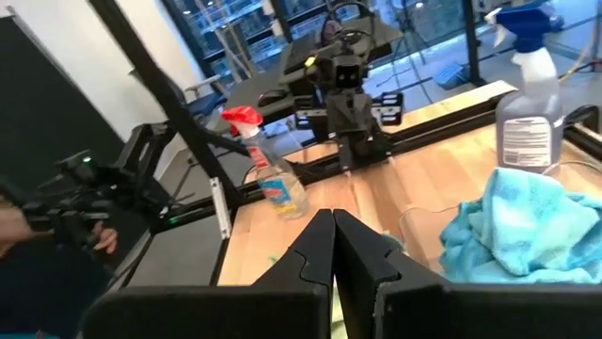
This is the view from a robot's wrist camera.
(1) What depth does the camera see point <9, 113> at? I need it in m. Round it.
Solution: ~1.89 metres
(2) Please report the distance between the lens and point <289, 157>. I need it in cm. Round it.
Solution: ~94 centimetres
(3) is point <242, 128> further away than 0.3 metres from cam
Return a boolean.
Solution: true
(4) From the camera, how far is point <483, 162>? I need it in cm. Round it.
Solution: ~61 centimetres
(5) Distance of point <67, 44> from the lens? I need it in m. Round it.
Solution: ~2.58 metres
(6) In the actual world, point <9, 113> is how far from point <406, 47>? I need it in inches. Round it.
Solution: ~138 inches
